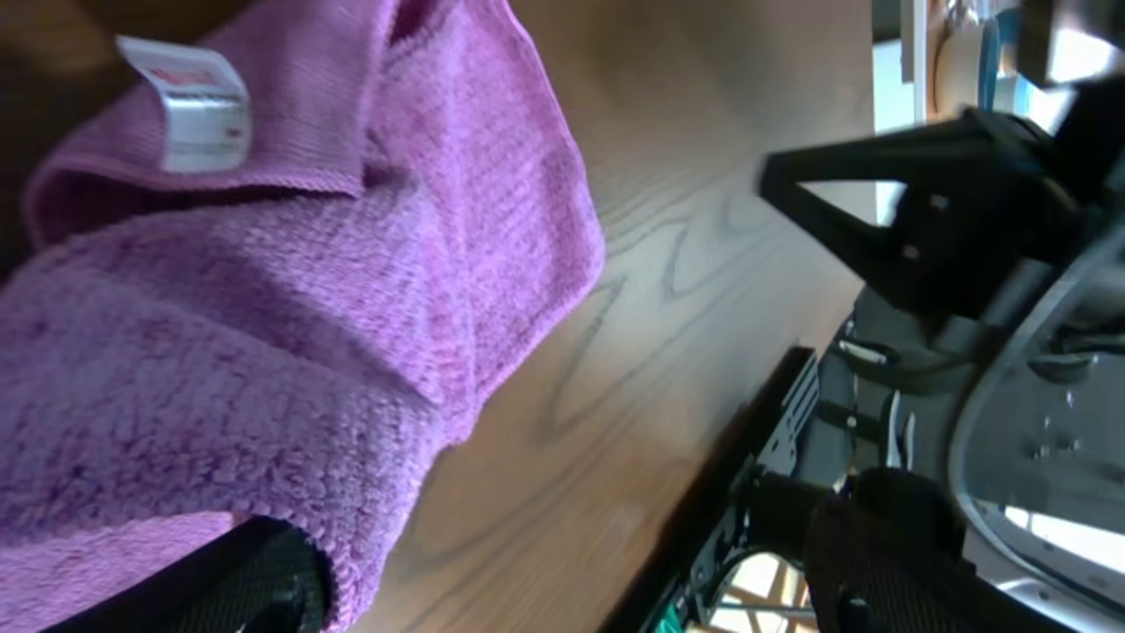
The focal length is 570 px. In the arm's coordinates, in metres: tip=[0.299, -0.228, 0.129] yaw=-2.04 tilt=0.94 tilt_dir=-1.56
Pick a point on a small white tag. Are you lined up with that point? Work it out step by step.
Small white tag: at (188, 72)
Where the gripper would land, going straight down: (227, 396)
Gap right in the image ≈ -0.016 m
Gap up in the image ≈ 0.092 m
Image right, in the arm's axes = (cos(yaw), sin(yaw)) = (cos(-2.04), sin(-2.04)) = (-0.452, -0.892)
Image up, in the arm's axes = (-sin(yaw), cos(yaw)) = (0.892, -0.452)
Move = gap right × image right + gap up × image up = -0.016 × (-0.452, -0.892) + 0.092 × (0.892, -0.452) = (0.089, -0.027) m
Goal = tip + move = (0.299, -0.228) + (0.089, -0.027) = (0.388, -0.255) m
Length of the move = √(0.089² + (-0.027)²) = 0.093 m
Lined up (within 0.02 m)? 0.093 ≥ 0.02, so no
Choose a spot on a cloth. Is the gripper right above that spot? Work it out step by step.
Cloth: at (278, 313)
Where the gripper would land, going straight down: (227, 396)
Gap right in the image ≈ -0.010 m (measured in the arm's xy plane; from this camera angle, the point appears right of the landing spot)
Gap up in the image ≈ 0.030 m
Image right, in the arm's axes = (cos(yaw), sin(yaw)) = (cos(-2.04), sin(-2.04)) = (-0.452, -0.892)
Image up, in the arm's axes = (-sin(yaw), cos(yaw)) = (0.892, -0.452)
Move = gap right × image right + gap up × image up = -0.010 × (-0.452, -0.892) + 0.030 × (0.892, -0.452) = (0.031, -0.005) m
Goal = tip + move = (0.299, -0.228) + (0.031, -0.005) = (0.330, -0.233) m
Length of the move = √(0.031² + (-0.005)²) = 0.031 m
Lined up (within 0.02 m)? 0.031 ≥ 0.02, so no
